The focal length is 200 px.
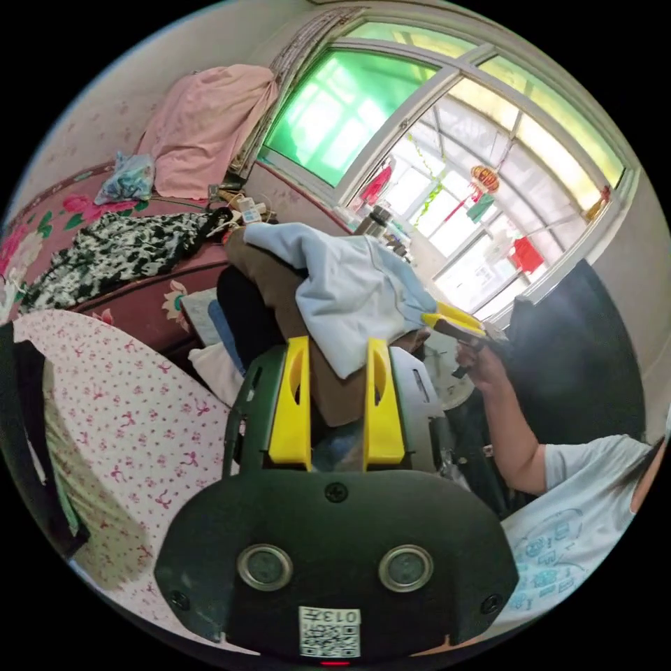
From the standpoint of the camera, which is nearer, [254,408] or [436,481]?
[436,481]

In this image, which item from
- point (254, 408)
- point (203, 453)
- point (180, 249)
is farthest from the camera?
point (180, 249)

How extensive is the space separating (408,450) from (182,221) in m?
1.010

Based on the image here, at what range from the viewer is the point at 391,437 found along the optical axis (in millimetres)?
67

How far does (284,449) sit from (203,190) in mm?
1400

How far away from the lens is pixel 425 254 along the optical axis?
294.8 cm

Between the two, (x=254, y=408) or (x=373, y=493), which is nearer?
(x=373, y=493)

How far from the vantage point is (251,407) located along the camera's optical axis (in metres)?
0.077

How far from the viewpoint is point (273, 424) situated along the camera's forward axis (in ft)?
0.233

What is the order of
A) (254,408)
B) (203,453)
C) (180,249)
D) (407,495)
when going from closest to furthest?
(407,495) → (254,408) → (203,453) → (180,249)

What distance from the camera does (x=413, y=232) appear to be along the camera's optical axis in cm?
289.0

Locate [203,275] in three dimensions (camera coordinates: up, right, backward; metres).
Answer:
(0.226, -0.463, -0.565)

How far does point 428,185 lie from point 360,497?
378.5 centimetres

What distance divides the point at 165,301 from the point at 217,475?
0.484m

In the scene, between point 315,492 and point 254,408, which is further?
point 254,408

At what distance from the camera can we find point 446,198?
92.54 inches

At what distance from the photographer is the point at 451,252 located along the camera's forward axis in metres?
2.737

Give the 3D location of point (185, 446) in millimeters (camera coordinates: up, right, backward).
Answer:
(-223, -323, -308)

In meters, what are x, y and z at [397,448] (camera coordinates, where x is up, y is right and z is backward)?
(-0.039, 0.022, -0.063)

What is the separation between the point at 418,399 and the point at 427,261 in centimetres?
352.1

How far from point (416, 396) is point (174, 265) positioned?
2.449 ft

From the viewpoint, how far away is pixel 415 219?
9.210ft

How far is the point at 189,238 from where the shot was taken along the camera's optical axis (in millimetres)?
538
